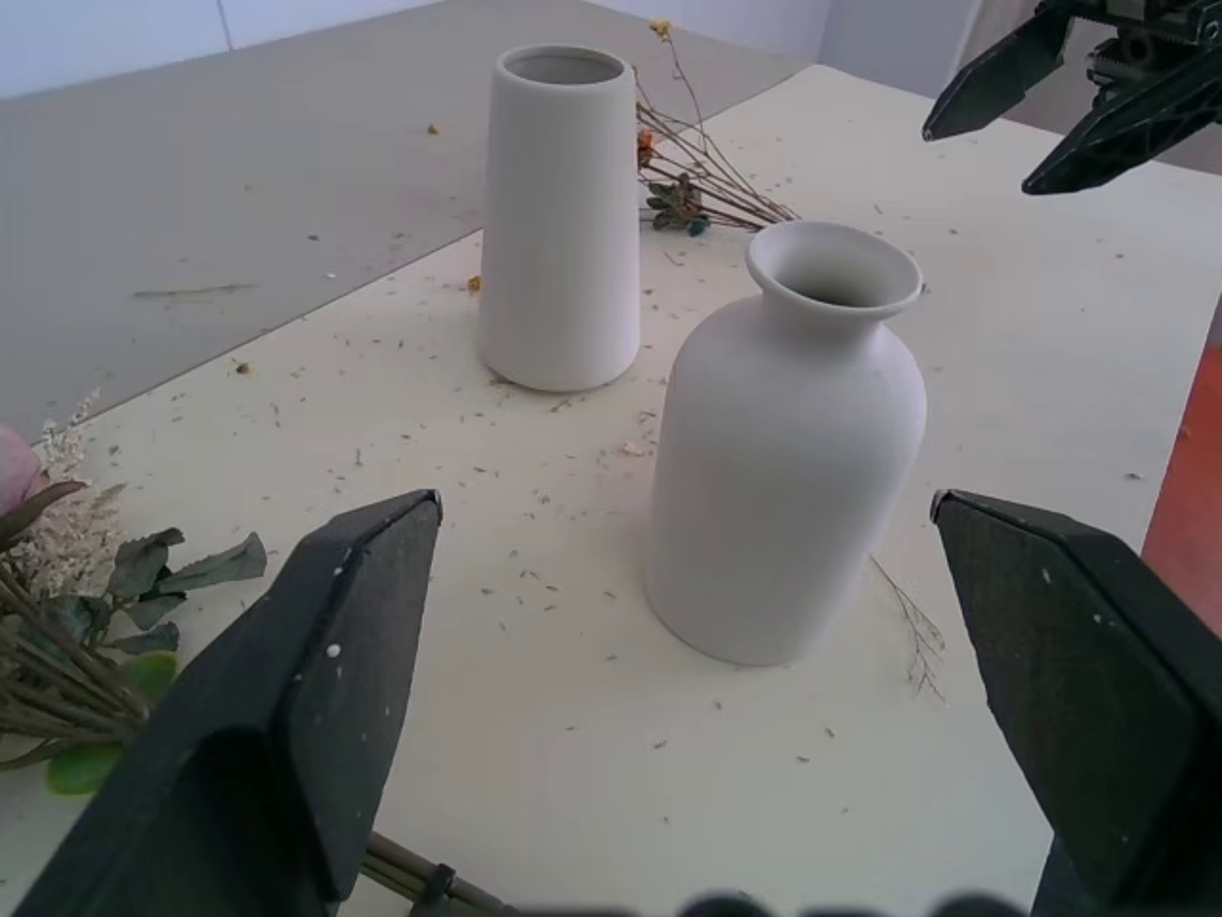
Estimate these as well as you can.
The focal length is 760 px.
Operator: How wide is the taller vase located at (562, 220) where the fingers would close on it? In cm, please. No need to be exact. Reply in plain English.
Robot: To grasp the taller vase located at (562, 220), the gripper must open about 6 centimeters.
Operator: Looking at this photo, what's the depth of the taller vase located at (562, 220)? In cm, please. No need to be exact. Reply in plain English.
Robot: The taller vase located at (562, 220) appears at a camera distance of 30 centimeters.
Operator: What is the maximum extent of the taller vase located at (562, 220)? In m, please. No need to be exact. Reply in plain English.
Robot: From one end to the other, the taller vase located at (562, 220) is roughly 0.14 meters.
